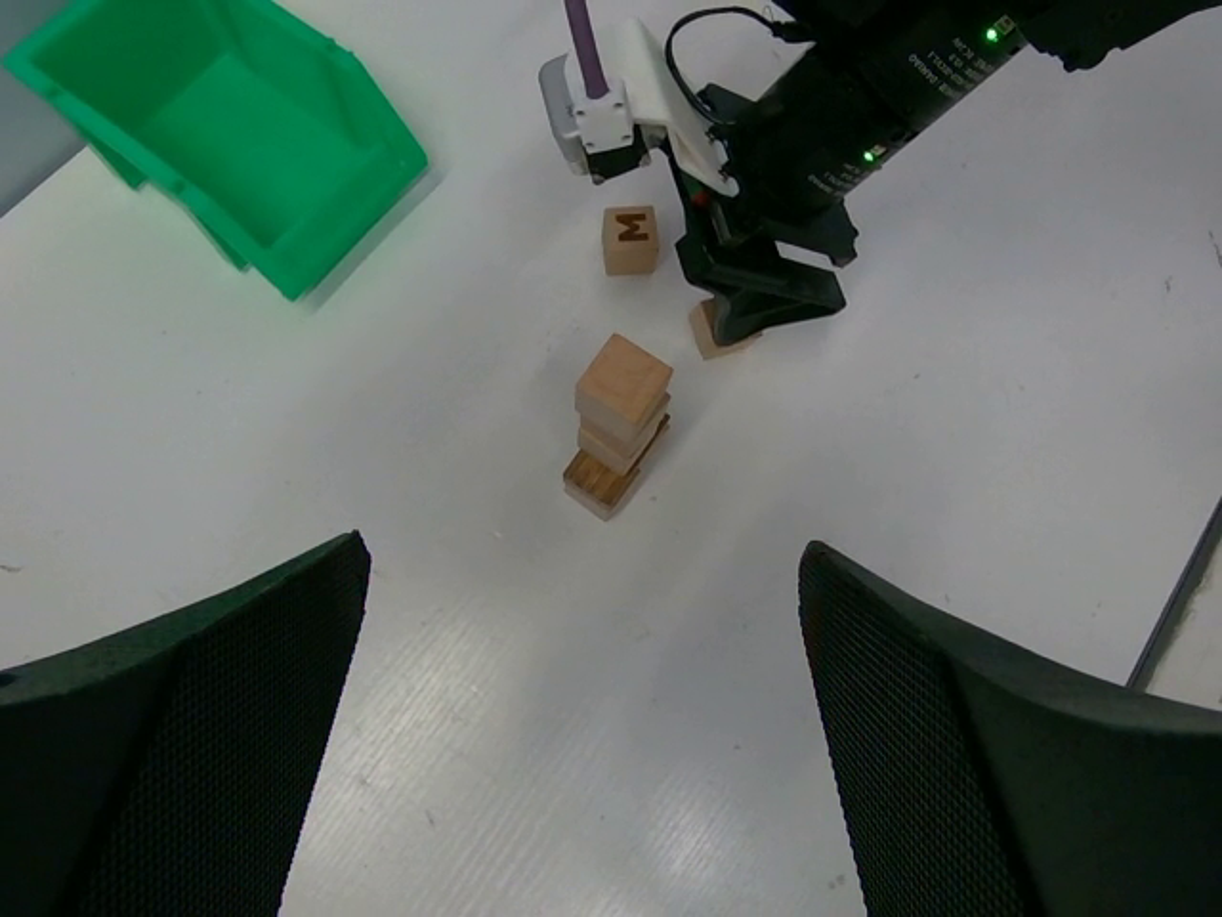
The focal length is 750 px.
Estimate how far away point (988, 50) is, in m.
0.25
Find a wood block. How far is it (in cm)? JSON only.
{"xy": [631, 228], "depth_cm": 44.2}
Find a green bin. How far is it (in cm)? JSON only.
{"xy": [222, 104], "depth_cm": 47.3}
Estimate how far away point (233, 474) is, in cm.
41.7
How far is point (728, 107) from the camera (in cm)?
32.1
